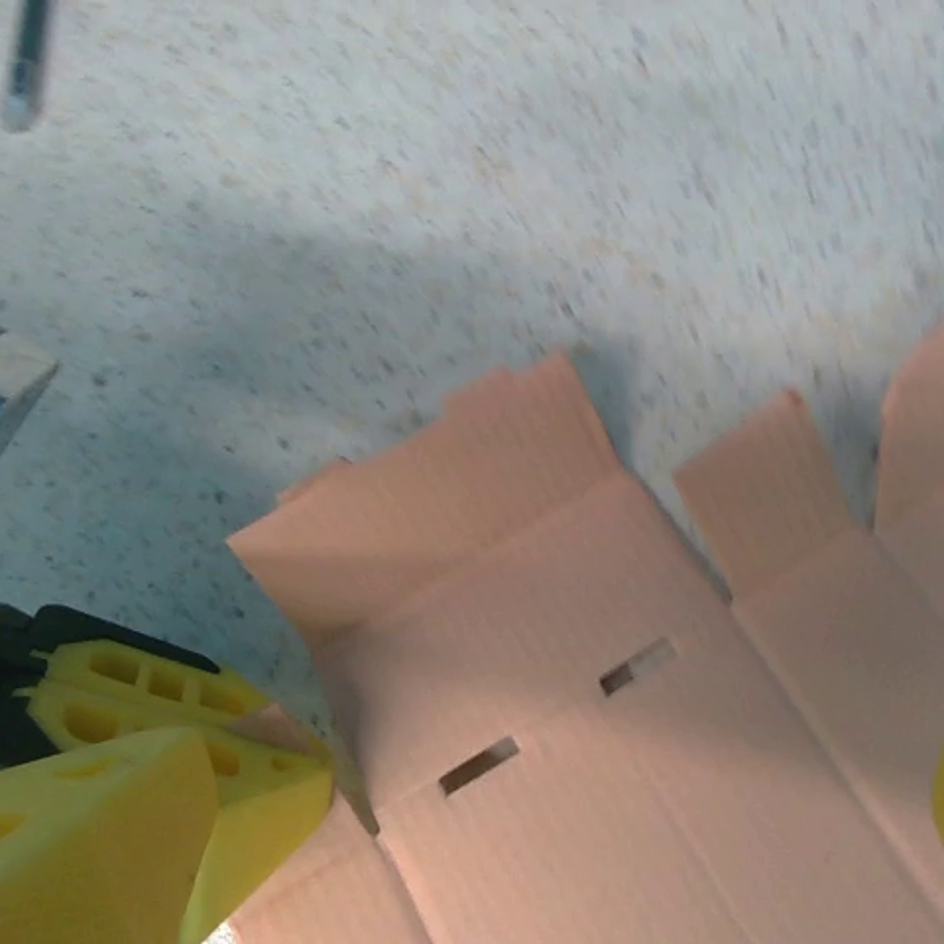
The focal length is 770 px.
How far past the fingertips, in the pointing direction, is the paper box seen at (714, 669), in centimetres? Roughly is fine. 8 cm.
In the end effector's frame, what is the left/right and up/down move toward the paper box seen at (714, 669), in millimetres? Right 37 mm; down 55 mm.
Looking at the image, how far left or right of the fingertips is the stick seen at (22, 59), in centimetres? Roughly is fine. Left 23 cm.
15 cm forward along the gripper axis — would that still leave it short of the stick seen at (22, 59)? Yes.
